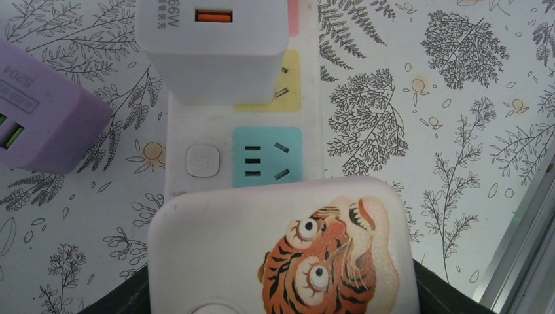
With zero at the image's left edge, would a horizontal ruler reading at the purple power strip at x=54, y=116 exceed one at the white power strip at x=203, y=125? no
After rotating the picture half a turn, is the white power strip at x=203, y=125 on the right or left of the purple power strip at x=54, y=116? left
